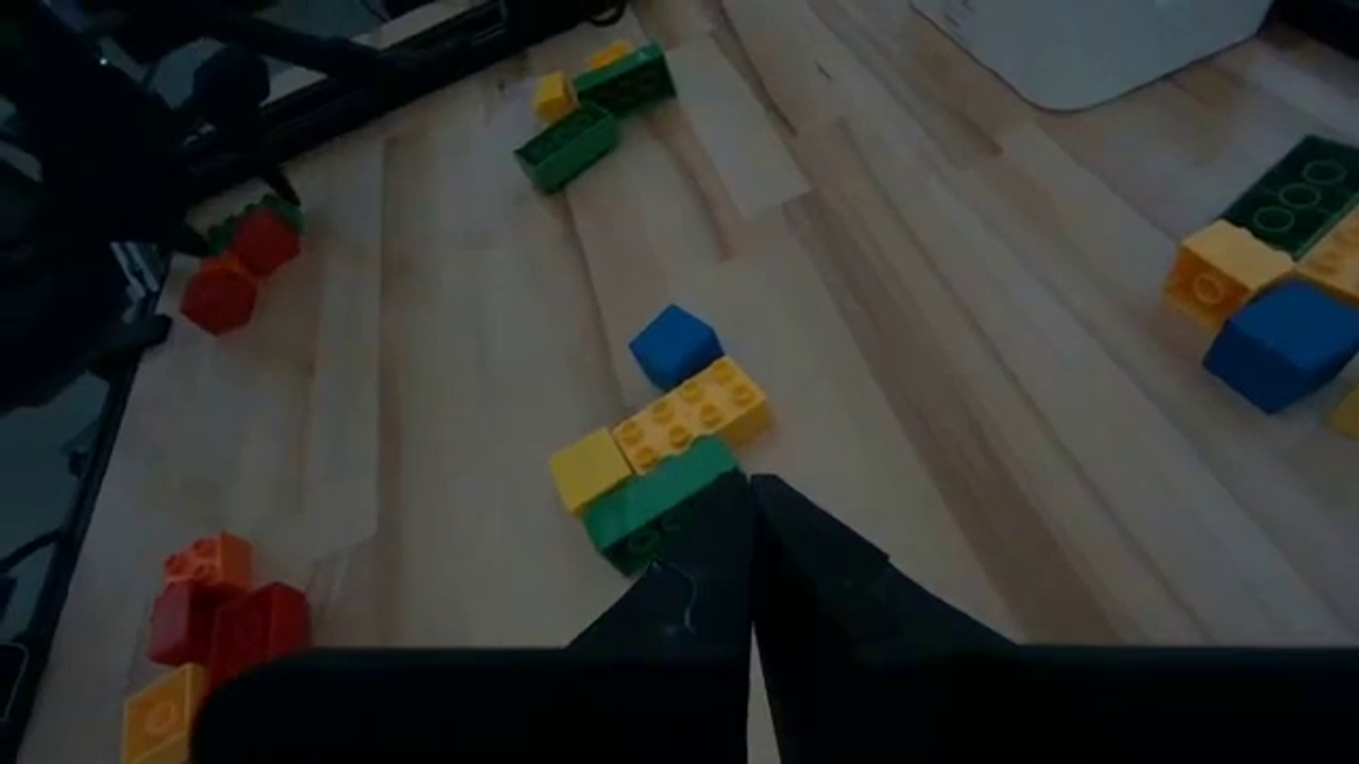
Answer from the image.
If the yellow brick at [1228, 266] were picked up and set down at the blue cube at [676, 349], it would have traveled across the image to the left.
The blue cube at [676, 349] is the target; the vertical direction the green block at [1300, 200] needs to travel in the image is down.
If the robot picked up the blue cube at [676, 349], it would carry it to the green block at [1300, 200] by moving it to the right in the frame.
